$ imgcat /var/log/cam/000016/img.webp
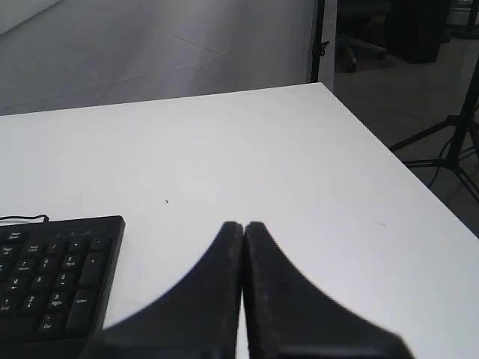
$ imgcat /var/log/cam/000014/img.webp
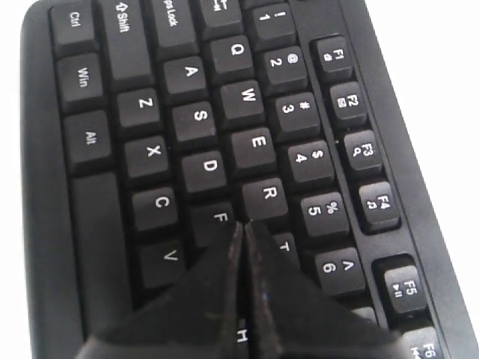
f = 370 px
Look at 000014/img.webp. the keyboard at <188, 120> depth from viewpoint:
13 cm
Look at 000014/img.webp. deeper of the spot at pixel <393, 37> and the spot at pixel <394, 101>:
the spot at pixel <393, 37>
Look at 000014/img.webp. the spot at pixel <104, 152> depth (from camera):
13 cm
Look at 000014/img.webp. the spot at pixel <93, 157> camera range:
13 cm
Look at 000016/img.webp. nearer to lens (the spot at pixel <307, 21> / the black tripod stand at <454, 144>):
the spot at pixel <307, 21>
